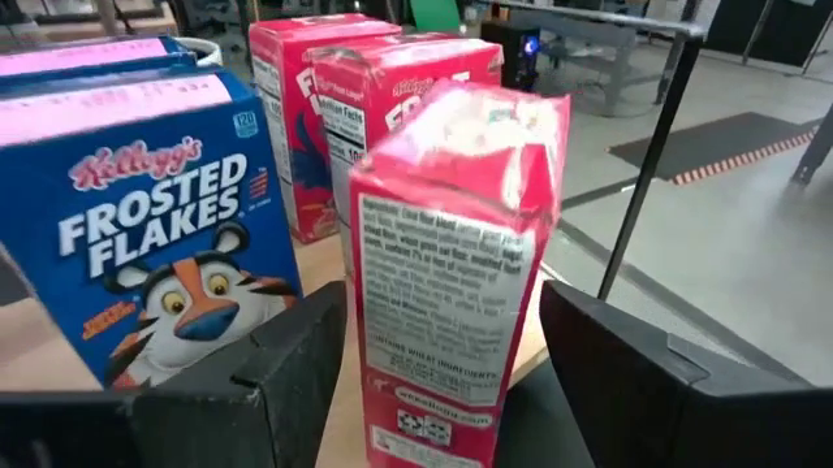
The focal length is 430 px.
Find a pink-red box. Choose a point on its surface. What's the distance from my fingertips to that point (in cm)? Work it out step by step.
Where the fingertips would meet: at (455, 305), depth ≈ 10.9 cm
Pink-red box: at (456, 261), depth ≈ 8.3 cm
Forward = object depth − fingertip depth = 8.3 − 10.9 = -2.6 cm
Right of the fingertips ≈ -0.2 cm
Down from the fingertips ≈ -1.3 cm
Straight-line distance = √(forward² + right² + down²) = √((-2.6)² + (-0.2)² + (-1.3)²) = 2.9 cm
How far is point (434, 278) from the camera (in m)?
0.087
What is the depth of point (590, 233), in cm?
174.5
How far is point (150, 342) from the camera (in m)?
0.140
